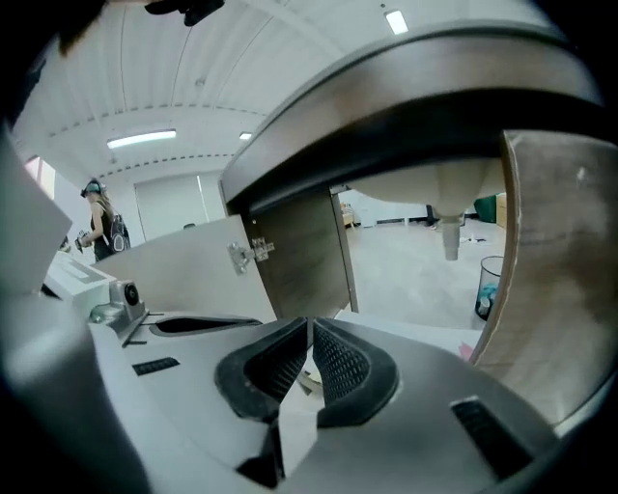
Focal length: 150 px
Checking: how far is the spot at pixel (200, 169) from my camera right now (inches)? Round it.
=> About 124 in.
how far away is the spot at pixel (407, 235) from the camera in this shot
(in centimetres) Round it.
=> About 200 cm.
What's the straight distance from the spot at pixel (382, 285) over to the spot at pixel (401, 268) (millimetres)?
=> About 313 mm.
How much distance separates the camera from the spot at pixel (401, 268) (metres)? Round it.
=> About 1.18 m.
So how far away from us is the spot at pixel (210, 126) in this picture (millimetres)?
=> About 2123 mm.
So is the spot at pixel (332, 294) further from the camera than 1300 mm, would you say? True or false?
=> False.
